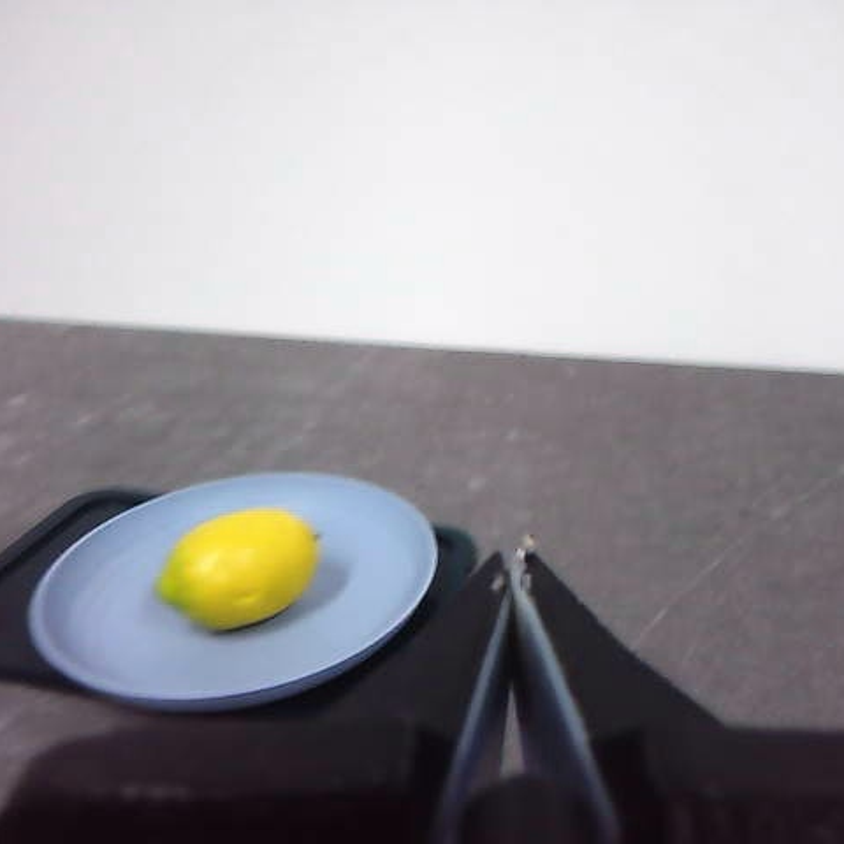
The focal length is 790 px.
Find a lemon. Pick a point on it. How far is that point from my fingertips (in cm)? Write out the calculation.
Where the fingertips would meet: at (519, 610), depth ~ 12.3 cm
Lemon: at (240, 567), depth ~ 38.2 cm
Ahead = object depth - fingertip depth = 38.2 - 12.3 = 25.9 cm
Right of the fingertips ~ -13.2 cm
Down from the fingertips ~ 4.1 cm
Total distance = sqrt(ahead**2 + right**2 + down**2) = sqrt(25.9**2 + (-13.2)**2 + 4.1**2) = 29.4 cm
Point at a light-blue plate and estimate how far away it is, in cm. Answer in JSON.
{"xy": [102, 628], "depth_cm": 40.0}
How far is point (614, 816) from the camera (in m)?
0.067
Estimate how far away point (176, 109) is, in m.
0.748
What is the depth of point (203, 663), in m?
0.384
